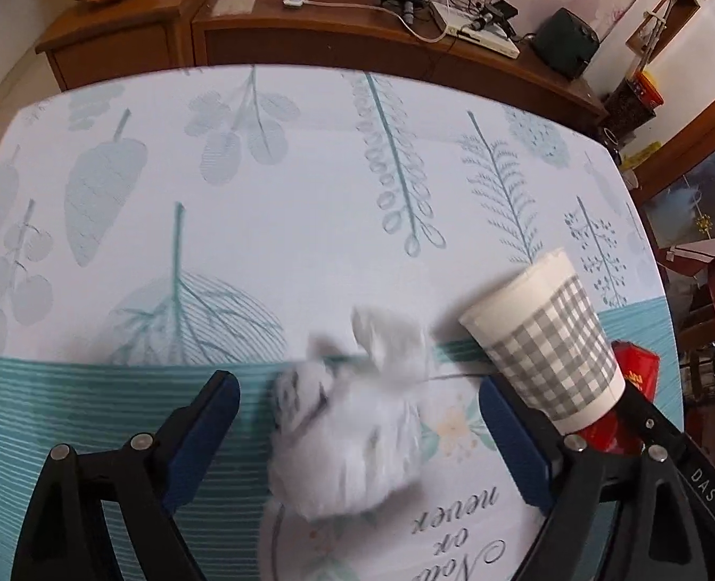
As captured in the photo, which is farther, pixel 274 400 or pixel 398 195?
pixel 398 195

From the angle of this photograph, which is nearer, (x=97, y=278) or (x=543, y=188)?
(x=97, y=278)

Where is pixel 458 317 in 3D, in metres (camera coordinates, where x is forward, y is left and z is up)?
(0.165, -0.052, -0.014)

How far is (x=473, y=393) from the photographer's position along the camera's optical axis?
0.153 m

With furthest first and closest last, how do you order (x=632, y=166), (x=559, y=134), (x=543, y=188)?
(x=632, y=166) → (x=559, y=134) → (x=543, y=188)

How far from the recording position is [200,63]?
0.810 meters

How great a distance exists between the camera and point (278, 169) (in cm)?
17.0

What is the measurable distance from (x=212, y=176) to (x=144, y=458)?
5.75 inches

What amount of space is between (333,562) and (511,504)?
0.322 ft

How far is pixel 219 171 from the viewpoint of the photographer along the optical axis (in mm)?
162

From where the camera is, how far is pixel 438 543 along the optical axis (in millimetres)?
123

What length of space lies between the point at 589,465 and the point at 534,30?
1866mm

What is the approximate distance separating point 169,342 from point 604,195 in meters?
0.374

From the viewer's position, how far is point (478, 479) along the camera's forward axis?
138 millimetres

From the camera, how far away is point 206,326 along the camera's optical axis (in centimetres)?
13.5

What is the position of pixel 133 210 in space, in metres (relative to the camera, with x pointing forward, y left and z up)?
(0.143, 0.120, 0.042)

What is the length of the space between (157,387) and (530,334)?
0.163 meters

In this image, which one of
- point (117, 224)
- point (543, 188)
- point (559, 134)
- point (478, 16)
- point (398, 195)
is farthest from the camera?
point (478, 16)

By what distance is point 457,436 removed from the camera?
0.144 m

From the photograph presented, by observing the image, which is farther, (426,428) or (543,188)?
(543,188)

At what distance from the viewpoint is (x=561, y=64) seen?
3.370 ft

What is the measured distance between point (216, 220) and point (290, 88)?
0.116 meters

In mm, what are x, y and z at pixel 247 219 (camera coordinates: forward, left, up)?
(156, 55, 35)
